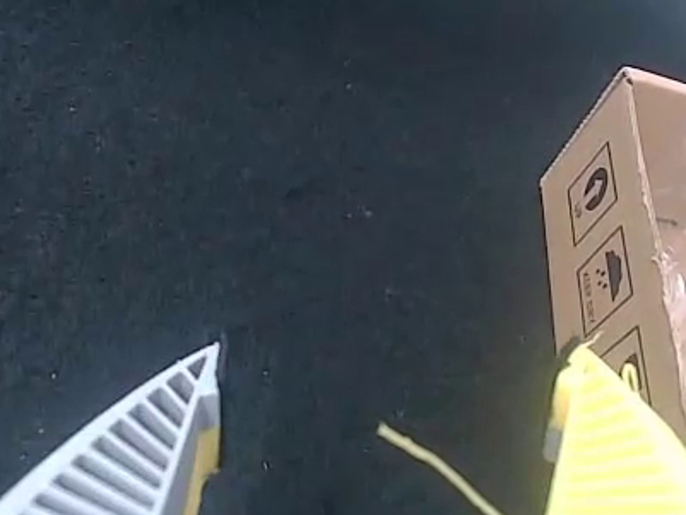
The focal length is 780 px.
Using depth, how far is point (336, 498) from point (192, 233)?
0.084 meters
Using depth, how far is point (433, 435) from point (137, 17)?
0.173 meters
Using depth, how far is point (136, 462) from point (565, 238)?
0.180 meters
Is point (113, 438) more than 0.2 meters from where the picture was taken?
no
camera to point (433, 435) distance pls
0.205 meters
